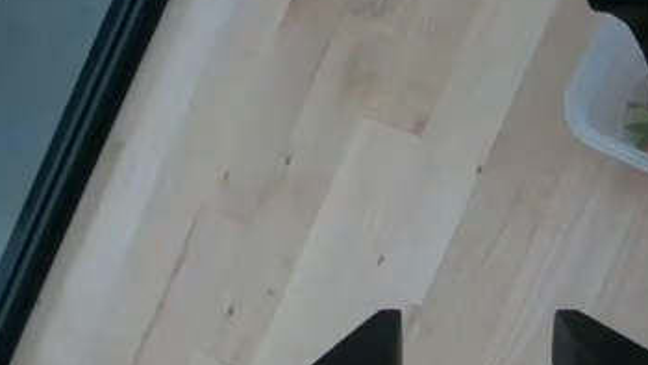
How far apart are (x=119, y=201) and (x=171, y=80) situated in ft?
0.333

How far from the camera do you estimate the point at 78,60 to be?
1.918 m

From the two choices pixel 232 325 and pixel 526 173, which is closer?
pixel 526 173

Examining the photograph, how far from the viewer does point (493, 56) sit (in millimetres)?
374

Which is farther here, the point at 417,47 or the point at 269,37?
the point at 269,37

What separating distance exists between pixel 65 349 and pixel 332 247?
24.0 cm

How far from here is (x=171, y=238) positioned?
1.527 feet

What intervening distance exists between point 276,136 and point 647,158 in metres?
0.248

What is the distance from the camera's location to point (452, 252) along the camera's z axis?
35.9cm

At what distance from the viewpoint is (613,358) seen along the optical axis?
7.6 centimetres

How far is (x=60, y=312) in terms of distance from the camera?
503mm

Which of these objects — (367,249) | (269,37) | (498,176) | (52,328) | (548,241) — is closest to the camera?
(548,241)

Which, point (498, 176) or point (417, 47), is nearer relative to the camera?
point (498, 176)

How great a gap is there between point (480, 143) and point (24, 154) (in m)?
1.852

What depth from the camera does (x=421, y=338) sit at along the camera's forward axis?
356 millimetres

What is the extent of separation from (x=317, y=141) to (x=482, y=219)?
0.130 metres

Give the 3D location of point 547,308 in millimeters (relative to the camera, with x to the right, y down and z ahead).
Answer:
(127, 72, 324)

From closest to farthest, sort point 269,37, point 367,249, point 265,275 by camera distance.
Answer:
point 367,249 → point 265,275 → point 269,37

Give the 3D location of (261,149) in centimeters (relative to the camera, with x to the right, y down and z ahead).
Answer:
(-4.2, -2.3, 44.3)

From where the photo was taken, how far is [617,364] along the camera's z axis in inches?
2.91

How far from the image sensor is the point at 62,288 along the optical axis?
0.507m

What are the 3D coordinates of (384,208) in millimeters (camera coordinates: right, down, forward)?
(40, 17, 387)

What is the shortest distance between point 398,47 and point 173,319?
25.0cm
